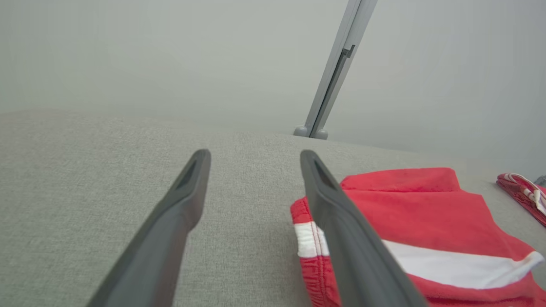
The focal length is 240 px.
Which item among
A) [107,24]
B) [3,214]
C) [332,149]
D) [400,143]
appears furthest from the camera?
[400,143]

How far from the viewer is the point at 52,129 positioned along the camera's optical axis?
314mm

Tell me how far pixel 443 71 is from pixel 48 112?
3.059 ft

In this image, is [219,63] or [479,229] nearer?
[479,229]

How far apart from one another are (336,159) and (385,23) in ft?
1.430

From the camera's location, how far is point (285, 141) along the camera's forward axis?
420 millimetres

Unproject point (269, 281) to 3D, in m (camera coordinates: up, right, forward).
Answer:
(-0.110, -0.003, 0.209)

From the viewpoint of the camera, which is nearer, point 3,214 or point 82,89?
point 3,214

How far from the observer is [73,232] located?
20.3 centimetres

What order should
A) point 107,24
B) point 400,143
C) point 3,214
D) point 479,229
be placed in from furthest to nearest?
1. point 400,143
2. point 107,24
3. point 479,229
4. point 3,214

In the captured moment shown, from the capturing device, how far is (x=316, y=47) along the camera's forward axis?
615 millimetres

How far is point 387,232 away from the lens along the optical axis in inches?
8.51

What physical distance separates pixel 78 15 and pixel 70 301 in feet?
2.104

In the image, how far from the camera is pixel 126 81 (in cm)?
61.8

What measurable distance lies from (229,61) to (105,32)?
0.309 m

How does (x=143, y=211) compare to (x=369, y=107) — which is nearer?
(x=143, y=211)

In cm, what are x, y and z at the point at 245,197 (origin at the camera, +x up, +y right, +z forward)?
(-5.0, -3.2, 28.0)

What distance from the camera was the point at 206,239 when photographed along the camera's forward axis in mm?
226

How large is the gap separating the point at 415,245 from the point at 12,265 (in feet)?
1.086

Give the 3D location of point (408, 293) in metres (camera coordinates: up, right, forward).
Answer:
(-0.032, 0.031, 0.056)

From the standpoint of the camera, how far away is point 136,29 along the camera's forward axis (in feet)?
1.796

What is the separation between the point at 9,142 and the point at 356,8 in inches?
27.74

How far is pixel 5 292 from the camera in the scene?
15.6cm
